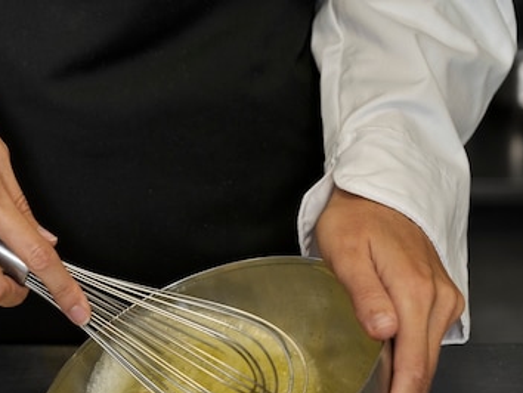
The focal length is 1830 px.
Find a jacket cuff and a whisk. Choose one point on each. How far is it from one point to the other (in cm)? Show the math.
Jacket cuff: pixel (404, 194), depth ≈ 106.8 cm
Whisk: pixel (175, 343), depth ≈ 103.3 cm
Difference in the image plane ≈ 16.0 cm
Depth difference = 106.8 − 103.3 = 3.5 cm
Straight-line distance = √(difference in the image plane² + depth difference²) = √(16.0² + 3.5²) = 16.4 cm
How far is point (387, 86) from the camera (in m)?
1.137
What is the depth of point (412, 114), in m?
1.122
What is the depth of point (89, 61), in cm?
118.6
